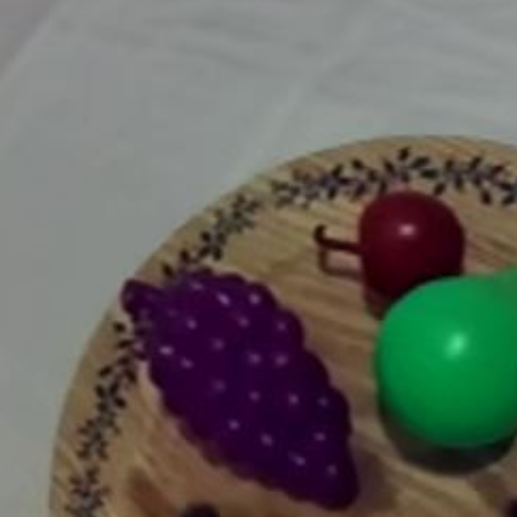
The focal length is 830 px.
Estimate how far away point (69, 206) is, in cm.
47.2
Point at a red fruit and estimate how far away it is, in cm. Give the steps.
Pixel: (409, 246)
Endpoints: (361, 264), (457, 216)
Apparent size = sqrt((457 - 361)**2 + (264 - 216)**2) = 107 px
Physical size ~ 4.7 cm
Depth = focal length * physical size / apparent size = 830 * 4.7 / 107 = 36.5 cm
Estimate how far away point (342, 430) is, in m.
0.349
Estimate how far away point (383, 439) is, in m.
0.371
